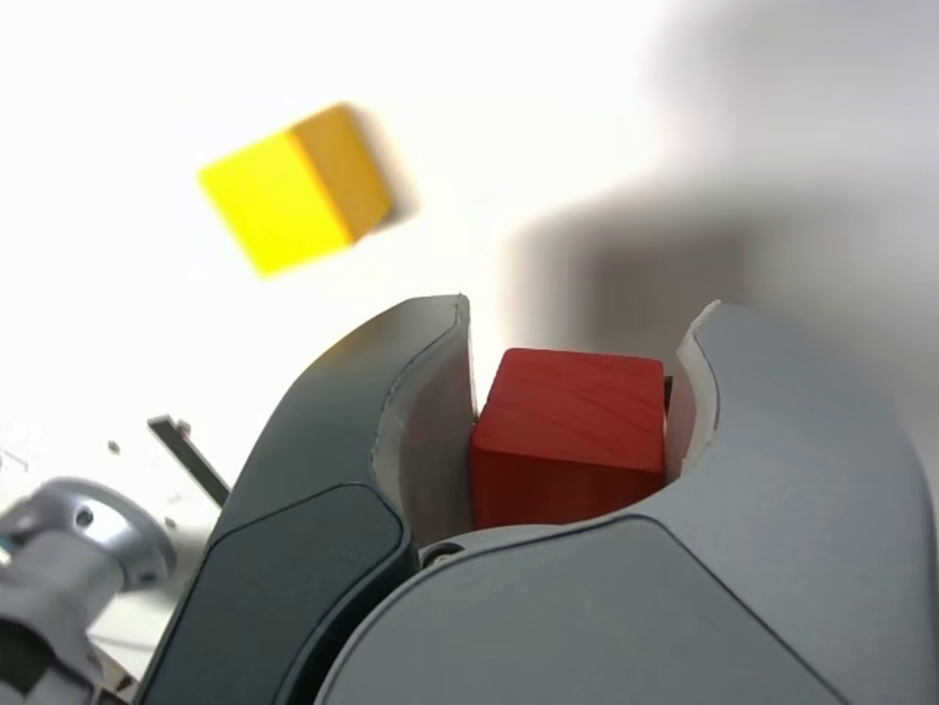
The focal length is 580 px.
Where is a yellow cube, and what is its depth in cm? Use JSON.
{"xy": [304, 191], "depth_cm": 17.3}
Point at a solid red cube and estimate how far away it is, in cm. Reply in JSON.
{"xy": [546, 463], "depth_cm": 10.8}
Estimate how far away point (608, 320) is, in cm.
21.9
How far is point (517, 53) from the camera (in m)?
0.175
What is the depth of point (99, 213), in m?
0.248
